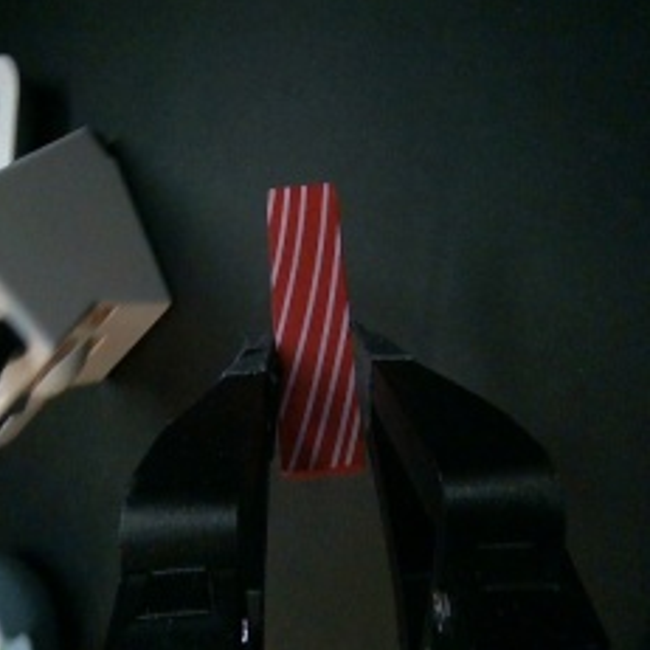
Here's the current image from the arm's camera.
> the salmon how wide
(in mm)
23 millimetres
